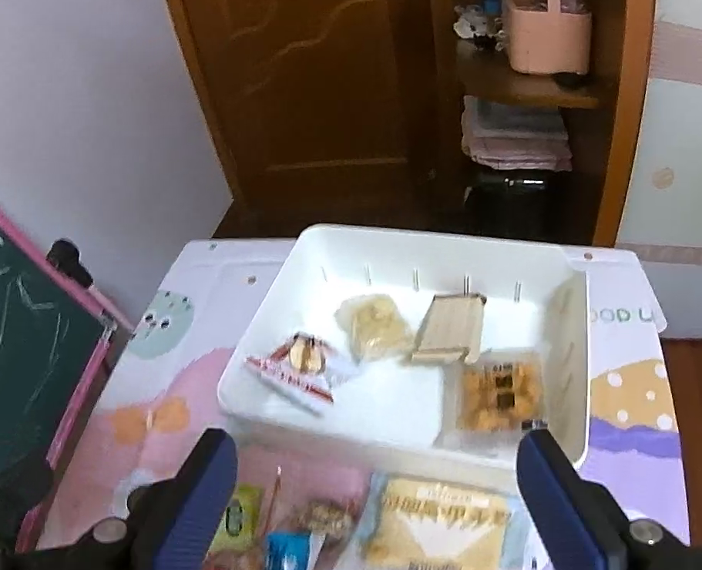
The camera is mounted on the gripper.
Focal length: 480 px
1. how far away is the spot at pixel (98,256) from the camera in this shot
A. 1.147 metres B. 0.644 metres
A.
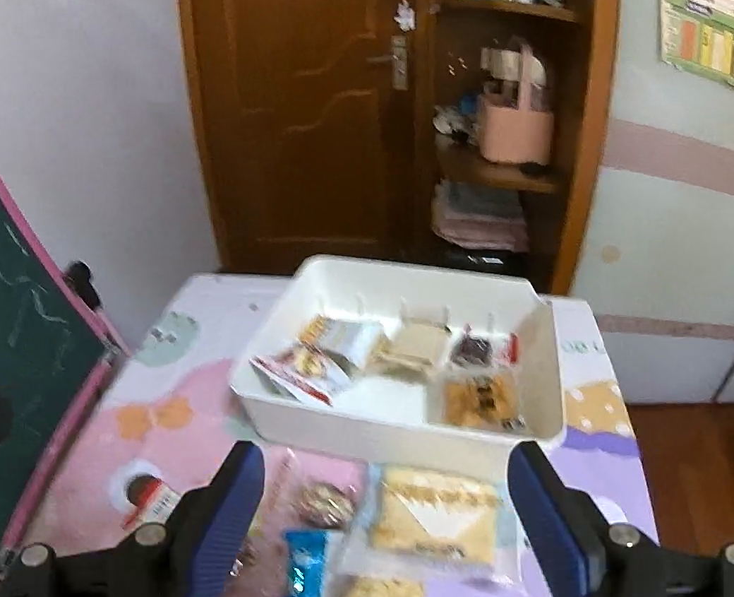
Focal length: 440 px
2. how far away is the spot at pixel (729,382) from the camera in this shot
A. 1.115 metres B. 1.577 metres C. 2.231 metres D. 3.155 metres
A.
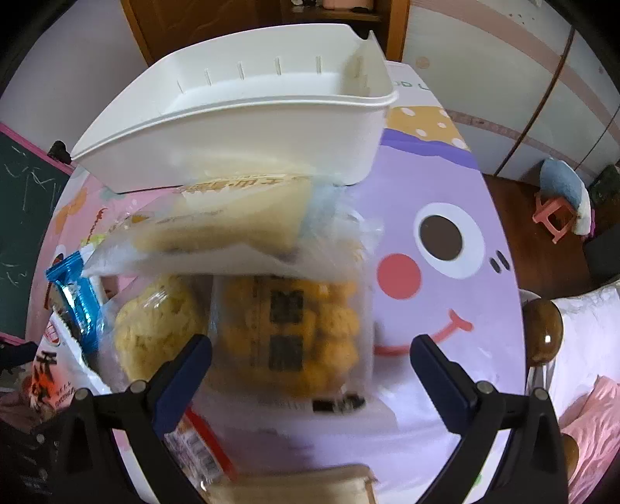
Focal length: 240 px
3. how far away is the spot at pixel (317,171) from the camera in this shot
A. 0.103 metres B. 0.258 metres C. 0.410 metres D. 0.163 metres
D.
